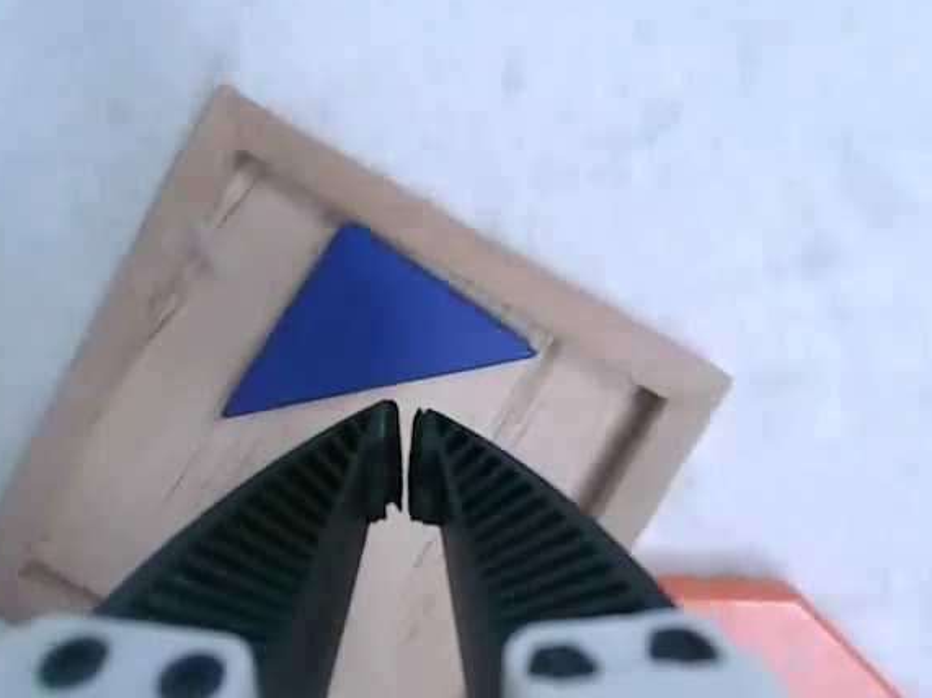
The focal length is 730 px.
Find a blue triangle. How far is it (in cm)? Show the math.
Pixel: (366, 331)
Endpoints: (347, 223), (379, 387)
Apparent size = √((379 − 347)² + (387 − 223)²) = 167 px
Real size ≈ 3.5 cm
Distance = focal length × real size ÷ apparent size = 730 × 3.5 ÷ 167 = 15.3 cm
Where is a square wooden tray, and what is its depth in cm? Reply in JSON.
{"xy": [147, 423], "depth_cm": 15.8}
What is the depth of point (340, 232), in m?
0.15
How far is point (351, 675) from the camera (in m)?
0.16
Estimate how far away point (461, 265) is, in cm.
15.4
